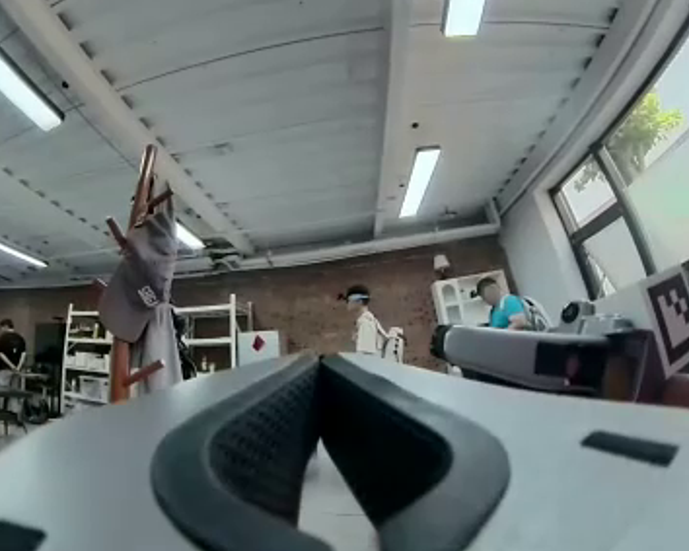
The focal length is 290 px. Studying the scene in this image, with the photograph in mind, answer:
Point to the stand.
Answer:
[146, 183]

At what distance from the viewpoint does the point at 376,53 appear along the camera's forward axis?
1.554m

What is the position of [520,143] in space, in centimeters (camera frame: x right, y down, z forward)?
(197.3, -137.1, 277.0)

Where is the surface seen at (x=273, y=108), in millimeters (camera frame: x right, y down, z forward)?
(-519, -1221, 1883)

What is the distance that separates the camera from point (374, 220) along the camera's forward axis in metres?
3.952

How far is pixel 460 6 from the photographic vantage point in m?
0.981

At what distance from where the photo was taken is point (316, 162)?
2634mm

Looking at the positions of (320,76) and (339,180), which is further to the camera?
(339,180)

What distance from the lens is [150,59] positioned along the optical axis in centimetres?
126.6

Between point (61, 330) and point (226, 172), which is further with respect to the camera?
point (61, 330)

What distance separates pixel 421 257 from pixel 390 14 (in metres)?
3.442

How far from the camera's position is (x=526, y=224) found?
3.581 meters

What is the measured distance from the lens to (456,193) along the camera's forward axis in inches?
145.86

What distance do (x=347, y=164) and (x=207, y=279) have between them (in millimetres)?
2856

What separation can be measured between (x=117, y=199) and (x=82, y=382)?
289.5cm

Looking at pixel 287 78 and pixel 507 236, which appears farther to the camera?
pixel 507 236

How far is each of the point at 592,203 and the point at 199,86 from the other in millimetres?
4031

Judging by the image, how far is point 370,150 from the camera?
2.581 meters
